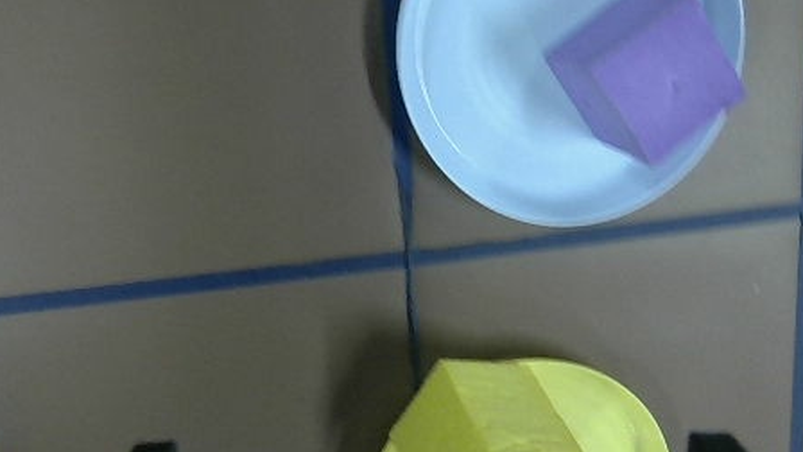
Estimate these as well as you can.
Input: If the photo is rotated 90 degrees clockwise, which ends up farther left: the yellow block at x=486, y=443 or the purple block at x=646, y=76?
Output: The yellow block
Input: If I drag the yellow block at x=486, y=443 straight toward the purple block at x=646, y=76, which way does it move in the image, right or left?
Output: Right
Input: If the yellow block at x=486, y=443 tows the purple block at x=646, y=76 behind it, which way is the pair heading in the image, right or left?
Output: Left
